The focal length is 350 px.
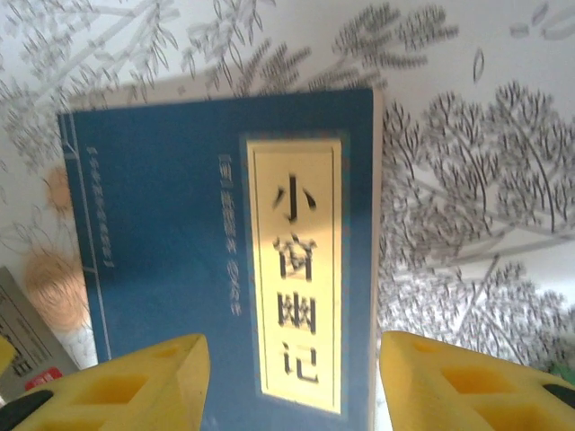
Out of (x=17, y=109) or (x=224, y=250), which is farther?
(x=17, y=109)

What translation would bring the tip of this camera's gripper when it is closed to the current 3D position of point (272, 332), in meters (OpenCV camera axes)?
(-0.007, 0.006, 0.031)

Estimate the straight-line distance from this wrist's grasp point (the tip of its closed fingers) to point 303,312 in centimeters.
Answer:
2.6

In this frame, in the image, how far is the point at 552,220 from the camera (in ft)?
0.316

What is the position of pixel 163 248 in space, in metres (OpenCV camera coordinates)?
(-0.048, 0.013, 0.133)

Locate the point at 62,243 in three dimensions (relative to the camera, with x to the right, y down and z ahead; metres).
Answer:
(-0.110, 0.014, 0.167)

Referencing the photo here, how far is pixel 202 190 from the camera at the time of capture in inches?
4.76

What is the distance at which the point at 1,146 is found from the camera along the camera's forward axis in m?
0.168

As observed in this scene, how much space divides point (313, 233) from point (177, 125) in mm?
60

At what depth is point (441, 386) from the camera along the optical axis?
6.3 centimetres

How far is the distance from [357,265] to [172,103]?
0.270 feet

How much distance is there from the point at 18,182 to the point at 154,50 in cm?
10.2

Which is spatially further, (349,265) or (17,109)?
(17,109)

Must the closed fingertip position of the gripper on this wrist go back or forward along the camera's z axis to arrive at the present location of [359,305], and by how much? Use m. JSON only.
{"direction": "forward", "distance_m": 0.020}

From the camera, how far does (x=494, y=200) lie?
0.100 meters

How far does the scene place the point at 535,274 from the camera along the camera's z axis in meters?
0.100

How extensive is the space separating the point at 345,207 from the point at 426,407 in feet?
0.186

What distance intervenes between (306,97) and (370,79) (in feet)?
0.066

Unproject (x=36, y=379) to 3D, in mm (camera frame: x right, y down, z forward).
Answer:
(-126, 81, 172)

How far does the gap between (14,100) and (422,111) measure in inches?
6.88

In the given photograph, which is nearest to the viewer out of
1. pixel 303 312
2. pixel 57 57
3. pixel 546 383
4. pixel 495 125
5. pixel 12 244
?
pixel 546 383

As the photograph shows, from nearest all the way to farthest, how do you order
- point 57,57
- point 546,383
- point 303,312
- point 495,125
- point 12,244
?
point 546,383, point 495,125, point 303,312, point 57,57, point 12,244

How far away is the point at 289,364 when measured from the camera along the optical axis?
0.409 ft

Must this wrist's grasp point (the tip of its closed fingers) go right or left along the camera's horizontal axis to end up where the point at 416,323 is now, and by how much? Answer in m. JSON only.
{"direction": "right", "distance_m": 0.041}

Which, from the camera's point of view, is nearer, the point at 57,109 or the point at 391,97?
the point at 391,97

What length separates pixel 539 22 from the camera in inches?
3.47

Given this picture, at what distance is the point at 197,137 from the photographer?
0.387ft
